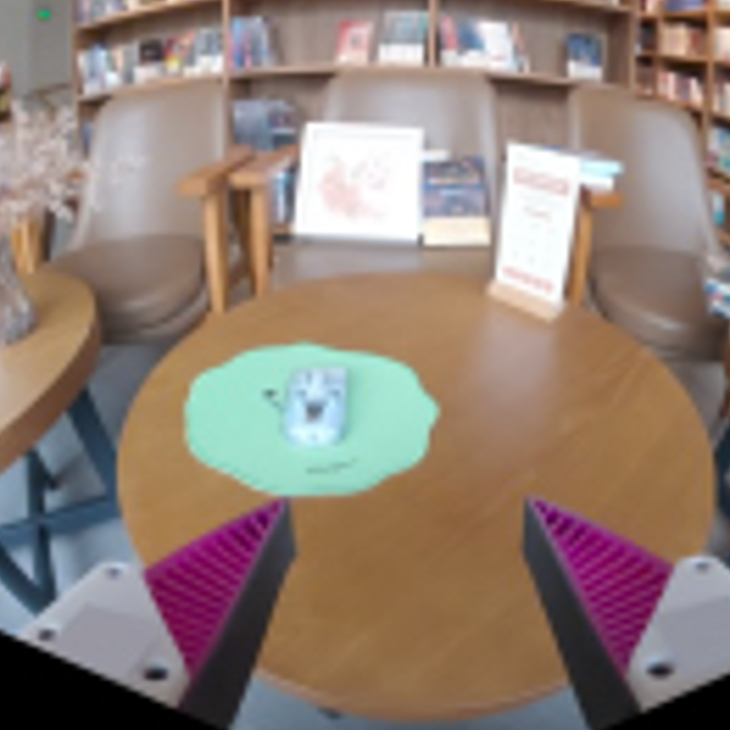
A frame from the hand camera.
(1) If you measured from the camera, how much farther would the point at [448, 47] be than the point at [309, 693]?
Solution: 142.0 centimetres
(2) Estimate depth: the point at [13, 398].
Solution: 47.2 centimetres
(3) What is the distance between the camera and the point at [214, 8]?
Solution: 178.3 centimetres
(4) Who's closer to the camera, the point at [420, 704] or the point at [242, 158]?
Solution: the point at [420, 704]
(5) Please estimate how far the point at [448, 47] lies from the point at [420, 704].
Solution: 210.5 centimetres
